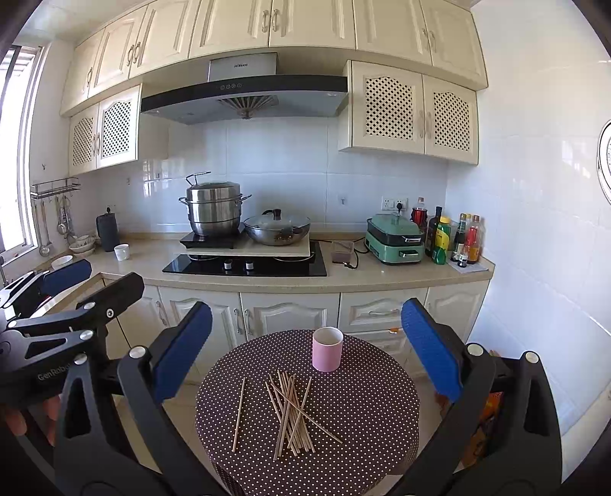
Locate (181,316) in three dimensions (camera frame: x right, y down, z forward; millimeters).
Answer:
(-582, 379, 938)

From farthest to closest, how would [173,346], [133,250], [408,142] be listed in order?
[133,250], [408,142], [173,346]

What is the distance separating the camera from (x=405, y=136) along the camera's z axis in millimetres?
988

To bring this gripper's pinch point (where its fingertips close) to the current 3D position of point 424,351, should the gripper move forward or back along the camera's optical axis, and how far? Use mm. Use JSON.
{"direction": "back", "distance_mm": 37}

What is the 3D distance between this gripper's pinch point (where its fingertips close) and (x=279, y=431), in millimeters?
464

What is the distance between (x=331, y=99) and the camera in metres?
0.882

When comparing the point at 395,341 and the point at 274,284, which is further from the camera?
the point at 395,341

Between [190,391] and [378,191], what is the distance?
5.577 feet

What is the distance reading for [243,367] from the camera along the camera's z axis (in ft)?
1.887

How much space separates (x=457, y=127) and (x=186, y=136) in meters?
1.584

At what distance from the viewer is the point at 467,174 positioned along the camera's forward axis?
44.42 inches

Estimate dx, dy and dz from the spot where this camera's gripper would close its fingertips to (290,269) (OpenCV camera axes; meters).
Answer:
(-0.076, 0.112, 0.892)

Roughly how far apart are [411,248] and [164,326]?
125.8cm

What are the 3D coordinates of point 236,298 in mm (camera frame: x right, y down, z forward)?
(-290, 259, 909)

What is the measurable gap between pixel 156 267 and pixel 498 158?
1.795 meters

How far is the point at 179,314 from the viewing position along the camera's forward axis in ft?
3.067

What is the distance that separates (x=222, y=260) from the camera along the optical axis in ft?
3.572

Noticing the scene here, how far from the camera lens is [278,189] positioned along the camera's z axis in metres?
1.368

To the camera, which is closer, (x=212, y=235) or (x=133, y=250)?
(x=212, y=235)

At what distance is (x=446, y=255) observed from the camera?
111.2 cm

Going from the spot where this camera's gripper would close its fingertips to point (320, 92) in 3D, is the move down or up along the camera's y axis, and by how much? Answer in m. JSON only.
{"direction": "up", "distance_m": 0.580}

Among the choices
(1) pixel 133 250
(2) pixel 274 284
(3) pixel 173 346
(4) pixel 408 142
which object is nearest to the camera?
(3) pixel 173 346

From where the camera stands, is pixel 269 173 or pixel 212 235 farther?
pixel 269 173

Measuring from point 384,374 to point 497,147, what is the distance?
116.3cm

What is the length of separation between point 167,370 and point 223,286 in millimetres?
870

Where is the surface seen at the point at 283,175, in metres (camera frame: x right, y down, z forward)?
(-0.135, -0.348, 1.346)

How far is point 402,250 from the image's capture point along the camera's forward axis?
100.7 centimetres
